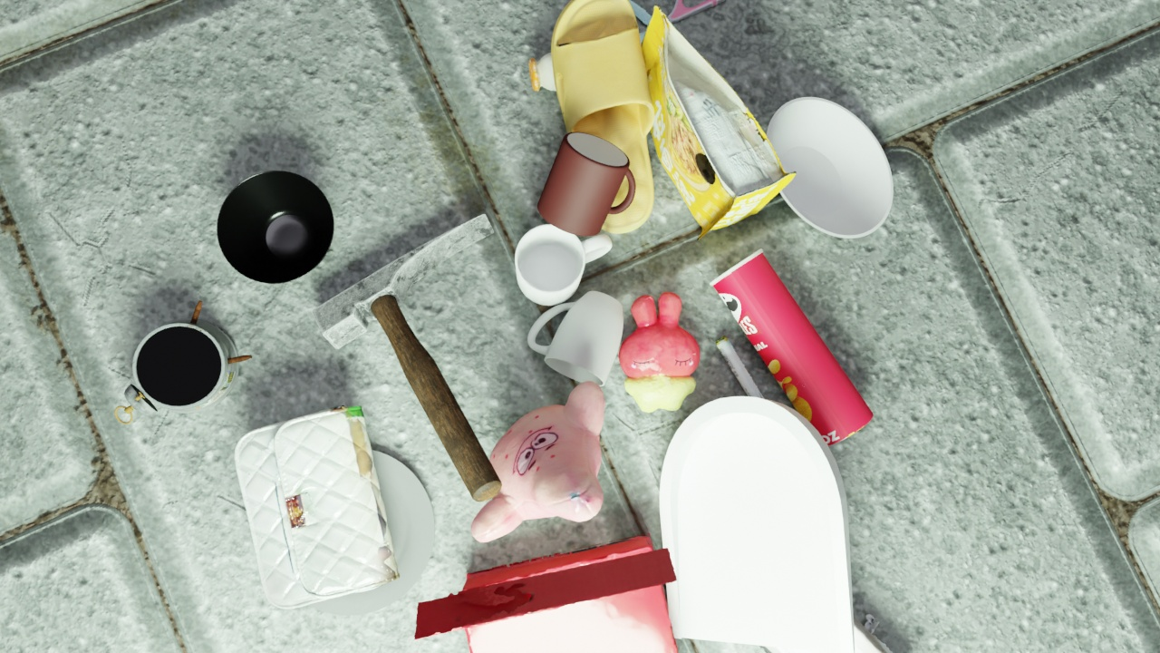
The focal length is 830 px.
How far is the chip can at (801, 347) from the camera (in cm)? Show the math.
Edges: (733, 265), (849, 436)
Actual size across the view ≈ 23.0 cm
Size in the image = √((849 - 733)² + (436 - 265)²) = 207 px
Distance = focal length · actual size / size in the image = 830 · 23.0 / 207 = 92.2 cm
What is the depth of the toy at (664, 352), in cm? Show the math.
Edges: (666, 291), (666, 410)
Actual size across the view ≈ 13.3 cm
Size in the image = 410 - 291 = 119 px
Distance = focal length · actual size / size in the image = 830 · 13.3 / 119 = 92.8 cm
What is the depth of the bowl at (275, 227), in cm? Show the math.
Edges: (216, 228), (334, 228)
Actual size across the view ≈ 13.0 cm
Size in the image = 334 - 216 = 118 px
Distance = focal length · actual size / size in the image = 830 · 13.0 / 118 = 91.4 cm
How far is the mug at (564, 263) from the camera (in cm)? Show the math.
Edges: (515, 249), (610, 249)
Actual size across the view ≈ 10.5 cm
Size in the image = 610 - 515 = 95 px
Distance = focal length · actual size / size in the image = 830 · 10.5 / 95 = 91.7 cm
